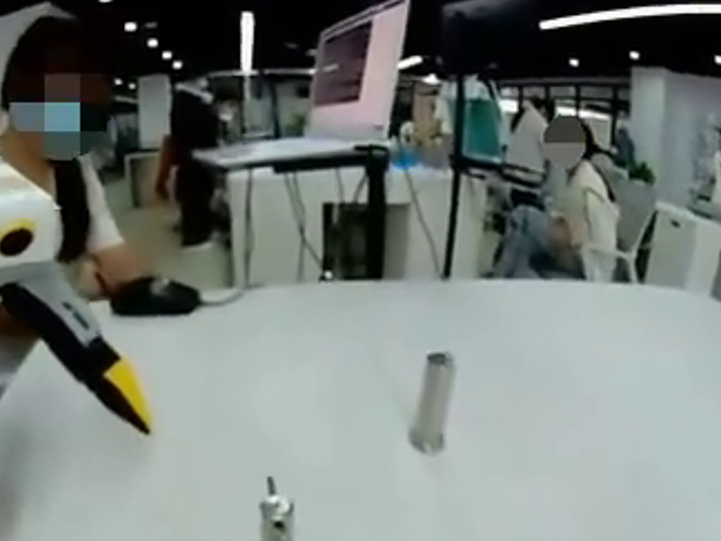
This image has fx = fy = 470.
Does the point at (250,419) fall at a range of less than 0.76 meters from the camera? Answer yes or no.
yes
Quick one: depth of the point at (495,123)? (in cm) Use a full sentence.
The camera is separated from the point at (495,123) by 174.5 centimeters.
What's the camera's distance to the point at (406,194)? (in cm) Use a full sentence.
The point at (406,194) appears at a camera distance of 210.7 centimeters.
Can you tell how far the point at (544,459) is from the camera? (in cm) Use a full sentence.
From the viewpoint of this photo, the point at (544,459) is 30.1 centimeters away.
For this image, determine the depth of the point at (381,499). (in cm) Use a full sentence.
The camera is separated from the point at (381,499) by 25.5 centimeters.
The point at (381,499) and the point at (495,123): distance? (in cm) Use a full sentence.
The estimated distance from the point at (495,123) to the point at (381,499) is 173.4 centimeters.
